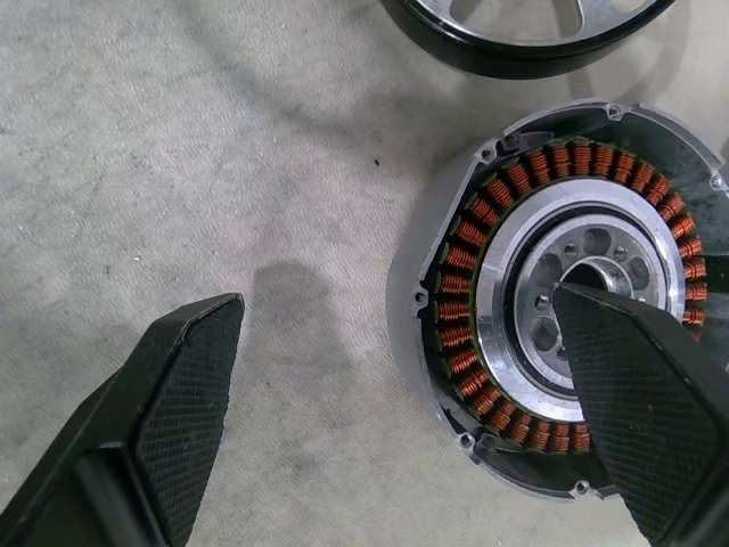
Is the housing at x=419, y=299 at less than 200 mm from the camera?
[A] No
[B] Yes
[B] Yes
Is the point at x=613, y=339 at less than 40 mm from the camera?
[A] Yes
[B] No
[B] No
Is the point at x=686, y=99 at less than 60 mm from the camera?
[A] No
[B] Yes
[A] No
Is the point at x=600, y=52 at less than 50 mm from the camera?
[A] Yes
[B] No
[B] No
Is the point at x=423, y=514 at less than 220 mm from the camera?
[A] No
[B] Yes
[B] Yes
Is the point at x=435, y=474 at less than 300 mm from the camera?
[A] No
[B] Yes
[B] Yes
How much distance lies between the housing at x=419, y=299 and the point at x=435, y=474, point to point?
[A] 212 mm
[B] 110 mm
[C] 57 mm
[C] 57 mm
